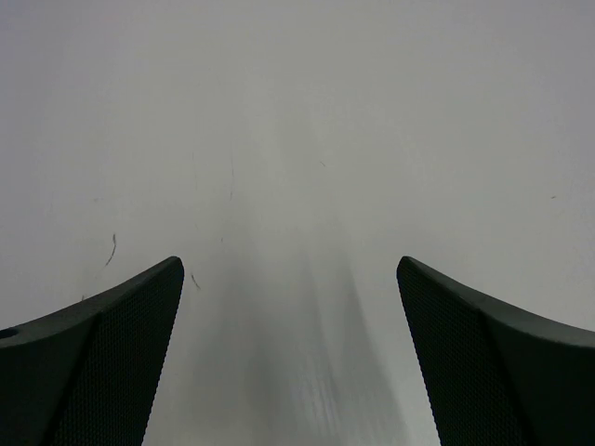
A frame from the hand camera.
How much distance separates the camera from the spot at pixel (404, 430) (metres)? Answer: The depth is 0.178 m.
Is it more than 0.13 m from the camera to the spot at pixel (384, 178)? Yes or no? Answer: yes
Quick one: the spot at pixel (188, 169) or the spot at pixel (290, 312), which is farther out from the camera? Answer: It's the spot at pixel (188, 169).
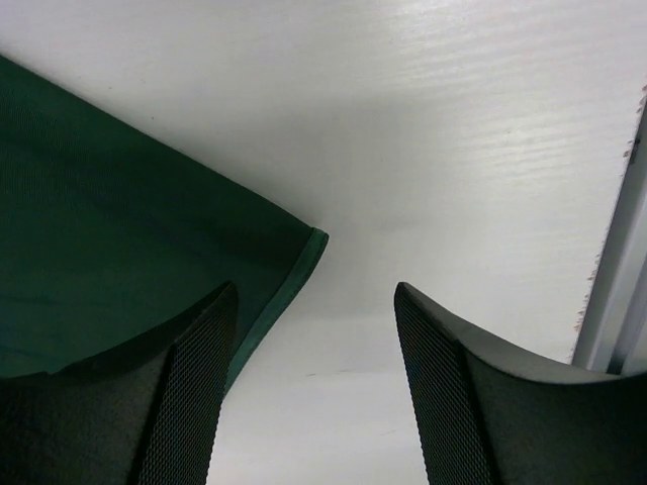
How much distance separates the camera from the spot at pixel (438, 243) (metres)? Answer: The depth is 0.174 m.
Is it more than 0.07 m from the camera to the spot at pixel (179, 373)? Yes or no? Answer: yes
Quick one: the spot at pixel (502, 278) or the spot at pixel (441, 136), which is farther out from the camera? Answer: It's the spot at pixel (502, 278).
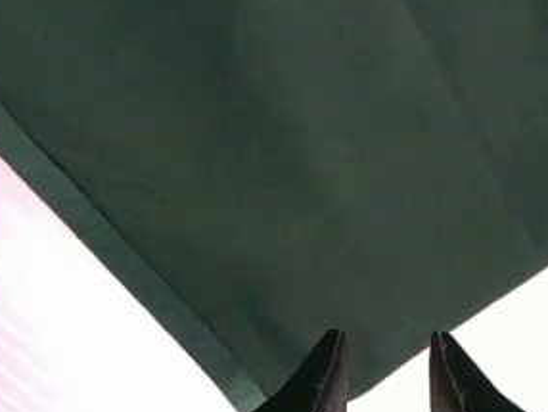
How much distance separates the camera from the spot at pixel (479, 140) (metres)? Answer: The depth is 0.186 m.
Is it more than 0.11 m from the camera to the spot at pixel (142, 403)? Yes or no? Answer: yes
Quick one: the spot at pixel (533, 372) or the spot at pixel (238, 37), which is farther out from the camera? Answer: It's the spot at pixel (533, 372).
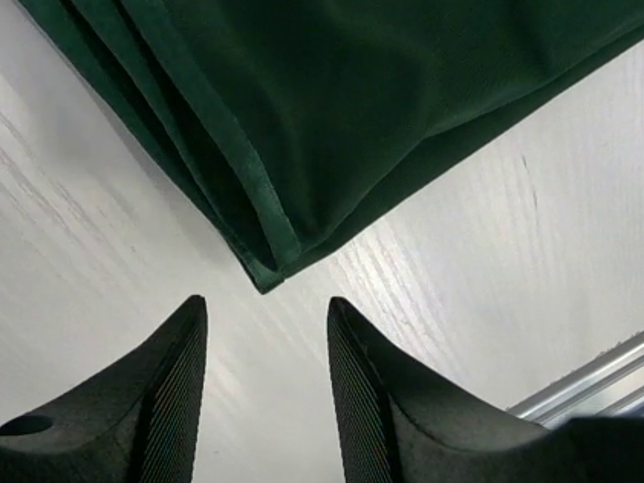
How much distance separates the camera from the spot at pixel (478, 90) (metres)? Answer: The depth is 0.176 m.
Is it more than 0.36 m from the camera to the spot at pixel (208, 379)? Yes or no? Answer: no
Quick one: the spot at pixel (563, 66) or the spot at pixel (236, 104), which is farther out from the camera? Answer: It's the spot at pixel (563, 66).
